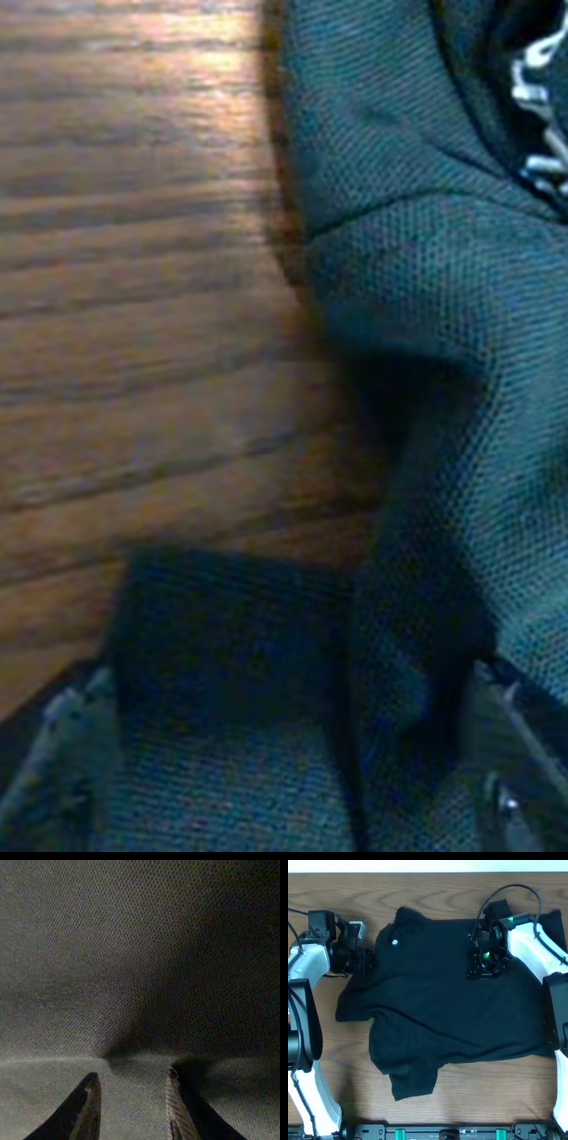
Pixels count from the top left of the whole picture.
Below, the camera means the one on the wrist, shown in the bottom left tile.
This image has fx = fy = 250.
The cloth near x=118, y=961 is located 0.049 meters from the end effector's fingertips.
